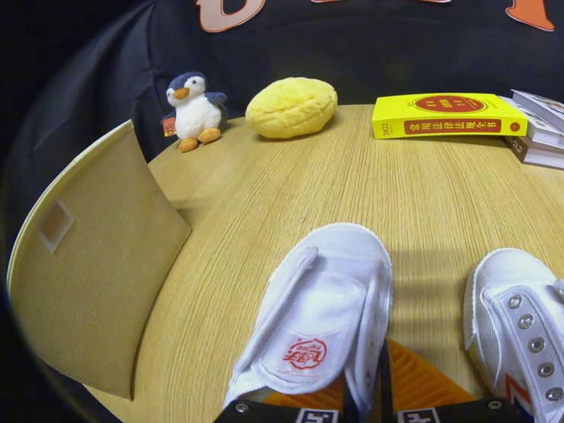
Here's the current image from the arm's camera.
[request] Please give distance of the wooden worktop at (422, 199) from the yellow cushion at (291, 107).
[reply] 28.1 cm
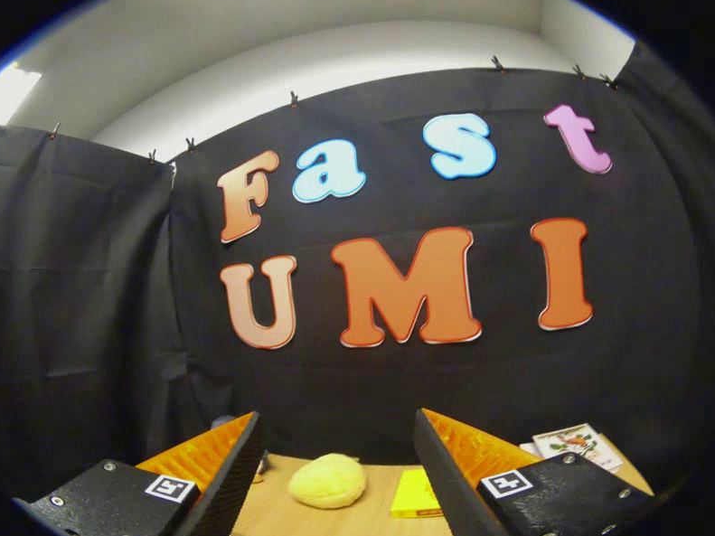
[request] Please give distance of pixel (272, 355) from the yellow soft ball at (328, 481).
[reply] 51.3 cm
